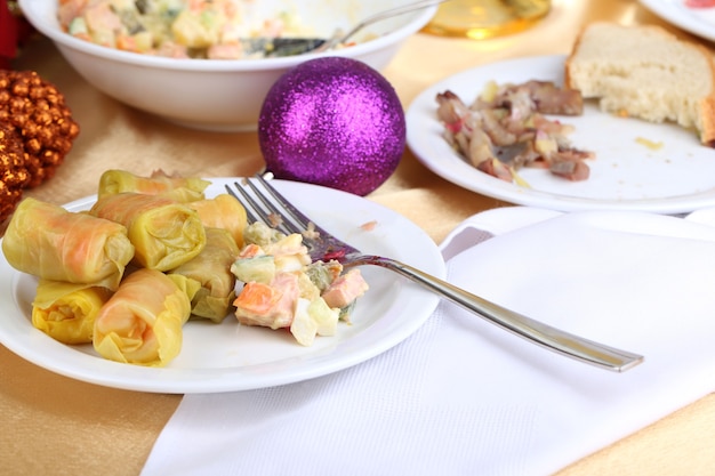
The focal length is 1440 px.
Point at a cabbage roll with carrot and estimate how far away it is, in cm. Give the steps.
Position in the image: (154, 227)
Endpoints: (98, 199), (200, 251)
Size in the image = √((200 − 98)² + (251 − 199)²) = 114 px
Actual size ≈ 4.3 cm
Depth = focal length × actual size / size in the image = 1440 × 4.3 / 114 = 54.3 cm
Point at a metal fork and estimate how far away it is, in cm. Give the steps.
Position in the image: (476, 304)
Endpoints: (226, 187), (627, 369)
Size in the image = √((627 − 226)² + (369 − 187)²) = 440 px
Actual size ≈ 16.6 cm
Depth = focal length × actual size / size in the image = 1440 × 16.6 / 440 = 54.3 cm
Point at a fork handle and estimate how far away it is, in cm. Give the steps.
Position in the image: (512, 320)
Endpoints: (352, 258), (633, 365)
Size in the image = √((633 − 352)² + (365 − 258)²) = 301 px
Actual size ≈ 10.7 cm
Depth = focal length × actual size / size in the image = 1440 × 10.7 / 301 = 51.2 cm
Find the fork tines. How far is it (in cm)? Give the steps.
Position in the image: (268, 206)
Endpoints: (234, 183), (307, 230)
Size in the image = √((307 − 234)² + (230 − 183)²) = 87 px
Actual size ≈ 3.7 cm
Depth = focal length × actual size / size in the image = 1440 × 3.7 / 87 = 61.2 cm
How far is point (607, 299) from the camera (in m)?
0.55
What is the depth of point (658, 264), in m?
0.57
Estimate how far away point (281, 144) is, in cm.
66.4
